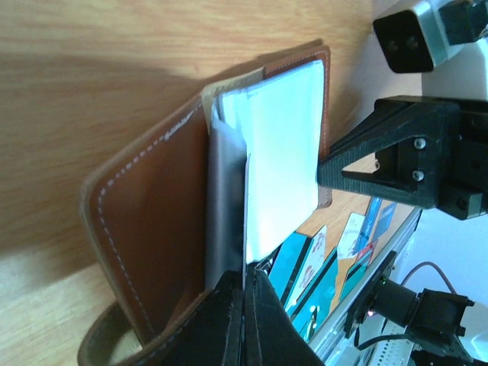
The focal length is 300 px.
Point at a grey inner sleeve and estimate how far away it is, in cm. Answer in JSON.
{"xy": [227, 152], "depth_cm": 11.6}
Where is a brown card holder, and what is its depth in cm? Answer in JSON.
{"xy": [142, 205], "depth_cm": 9.7}
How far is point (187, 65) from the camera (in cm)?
10.5
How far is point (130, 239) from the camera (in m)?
0.10
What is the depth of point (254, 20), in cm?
12.2
